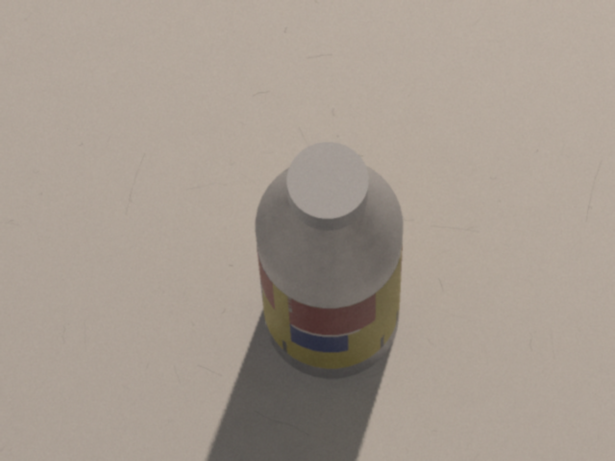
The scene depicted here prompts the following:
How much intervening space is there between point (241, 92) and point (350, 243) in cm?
18.4

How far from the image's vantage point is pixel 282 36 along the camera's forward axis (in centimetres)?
119.5

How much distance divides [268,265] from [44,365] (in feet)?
0.487

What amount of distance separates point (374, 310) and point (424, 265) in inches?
3.52

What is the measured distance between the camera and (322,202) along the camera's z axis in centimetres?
99.7

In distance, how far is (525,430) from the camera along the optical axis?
44.62 inches

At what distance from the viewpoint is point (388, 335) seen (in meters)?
1.127

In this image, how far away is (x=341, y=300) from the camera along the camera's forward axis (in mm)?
1044

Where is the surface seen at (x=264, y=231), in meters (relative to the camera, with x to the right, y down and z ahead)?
(-0.016, 0.001, 1.038)

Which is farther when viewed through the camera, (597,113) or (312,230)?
(597,113)

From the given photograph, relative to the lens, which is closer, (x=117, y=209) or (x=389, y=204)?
(x=389, y=204)

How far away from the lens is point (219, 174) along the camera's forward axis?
1.174 meters

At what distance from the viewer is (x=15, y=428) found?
1138 mm

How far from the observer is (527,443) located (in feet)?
3.713

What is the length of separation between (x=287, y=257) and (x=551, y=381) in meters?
0.163

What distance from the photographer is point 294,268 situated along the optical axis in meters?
1.032

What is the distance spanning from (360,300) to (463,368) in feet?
0.351

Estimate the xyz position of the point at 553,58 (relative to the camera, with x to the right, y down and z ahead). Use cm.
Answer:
(10.7, -7.5, 118.9)

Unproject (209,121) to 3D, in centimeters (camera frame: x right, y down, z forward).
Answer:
(-4.2, -4.7, 118.2)

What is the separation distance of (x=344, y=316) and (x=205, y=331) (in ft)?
0.343
